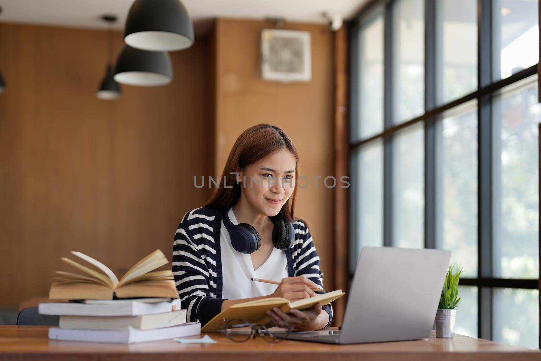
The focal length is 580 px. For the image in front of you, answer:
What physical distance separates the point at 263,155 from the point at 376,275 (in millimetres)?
762

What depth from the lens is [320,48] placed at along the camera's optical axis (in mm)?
4812

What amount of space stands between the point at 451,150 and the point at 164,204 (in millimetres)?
2675

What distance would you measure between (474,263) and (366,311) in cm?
199

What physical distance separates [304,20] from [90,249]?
2648 millimetres

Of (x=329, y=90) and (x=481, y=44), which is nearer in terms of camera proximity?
(x=481, y=44)

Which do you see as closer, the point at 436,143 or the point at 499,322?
the point at 499,322

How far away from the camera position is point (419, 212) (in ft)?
12.0

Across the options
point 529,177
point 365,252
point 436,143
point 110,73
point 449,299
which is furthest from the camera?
point 110,73

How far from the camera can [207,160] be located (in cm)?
508

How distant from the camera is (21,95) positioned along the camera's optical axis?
4914 mm

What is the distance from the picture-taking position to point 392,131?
13.1 feet

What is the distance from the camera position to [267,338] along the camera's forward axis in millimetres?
1270

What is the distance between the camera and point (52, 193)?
4914 mm

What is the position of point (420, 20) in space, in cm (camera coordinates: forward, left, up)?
(371, -96, 103)

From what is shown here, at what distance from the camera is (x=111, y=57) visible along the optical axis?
198 inches

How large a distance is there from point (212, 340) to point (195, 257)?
533 millimetres

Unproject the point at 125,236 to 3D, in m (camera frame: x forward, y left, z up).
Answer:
(5.00, 1.26, -0.48)

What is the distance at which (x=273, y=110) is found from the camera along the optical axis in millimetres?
4684

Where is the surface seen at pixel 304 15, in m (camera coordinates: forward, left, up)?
(4.63, -0.27, 1.33)

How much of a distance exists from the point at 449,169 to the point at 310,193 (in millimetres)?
1592

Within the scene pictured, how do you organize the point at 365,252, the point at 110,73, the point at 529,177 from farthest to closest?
the point at 110,73 → the point at 529,177 → the point at 365,252

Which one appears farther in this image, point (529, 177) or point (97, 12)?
point (97, 12)
